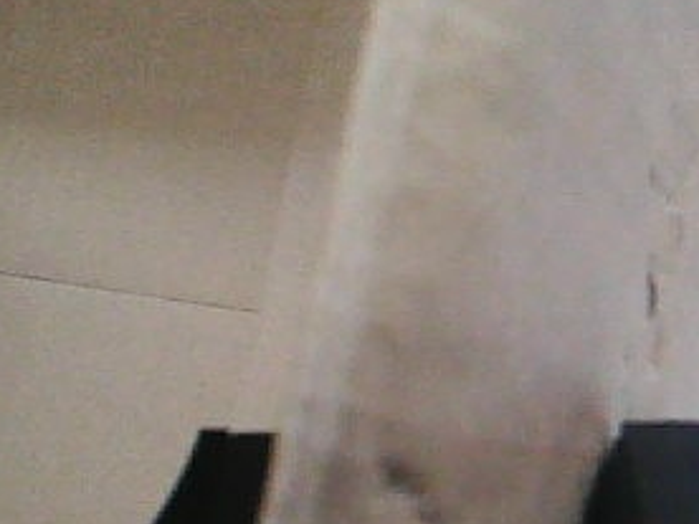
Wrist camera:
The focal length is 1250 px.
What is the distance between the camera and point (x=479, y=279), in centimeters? 7.9 cm.
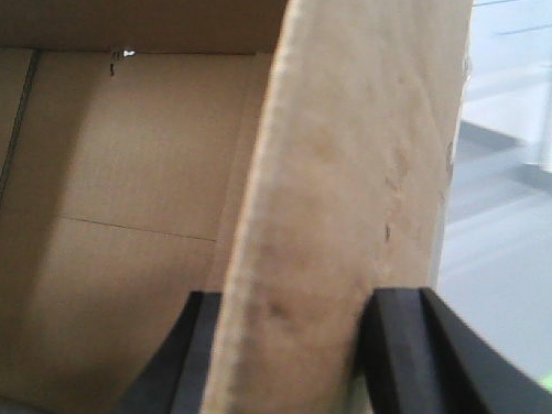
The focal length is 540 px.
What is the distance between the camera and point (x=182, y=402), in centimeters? 8.3 cm.
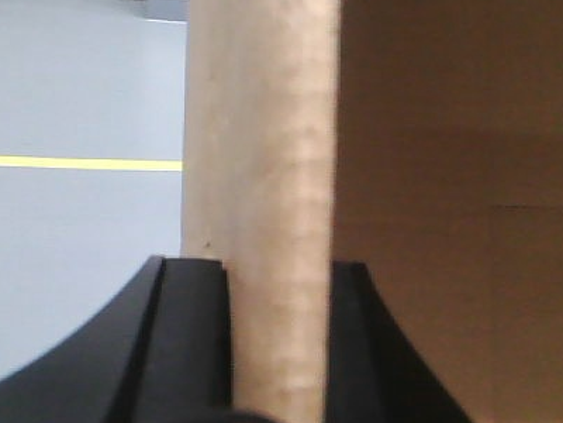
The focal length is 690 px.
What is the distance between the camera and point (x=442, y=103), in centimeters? 34.4 cm.
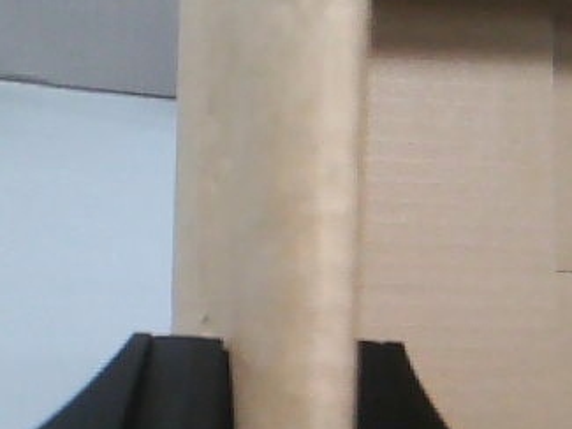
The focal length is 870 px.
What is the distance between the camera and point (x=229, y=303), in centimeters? 12.1 cm.
